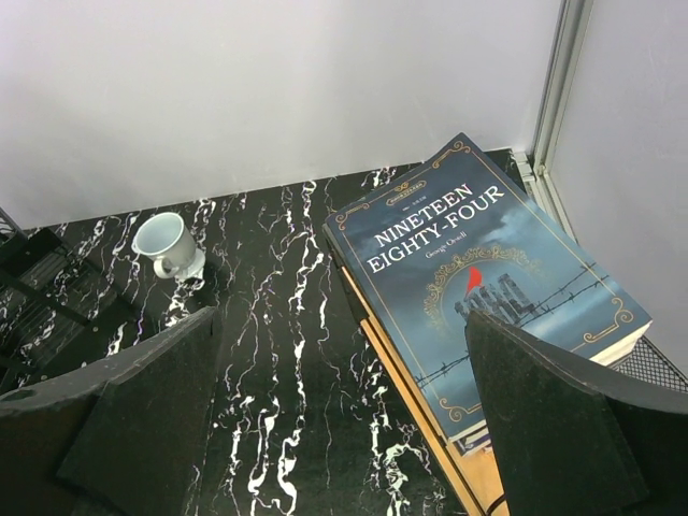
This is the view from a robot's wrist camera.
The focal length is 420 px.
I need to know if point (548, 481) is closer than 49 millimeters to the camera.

No

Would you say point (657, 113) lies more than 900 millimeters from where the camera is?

No

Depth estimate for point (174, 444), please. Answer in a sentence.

Measured from the camera, point (174, 444) is 108 millimeters away.

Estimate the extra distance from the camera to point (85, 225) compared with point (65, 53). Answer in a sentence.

The distance from the camera to point (85, 225) exceeds that to point (65, 53) by 293 millimeters.

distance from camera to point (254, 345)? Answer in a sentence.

Point (254, 345) lies at roughly 641 millimeters from the camera.

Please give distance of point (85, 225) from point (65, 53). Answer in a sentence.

Taking depth into account, point (85, 225) and point (65, 53) are 397 millimeters apart.

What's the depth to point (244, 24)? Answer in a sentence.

The image puts point (244, 24) at a depth of 564 millimeters.

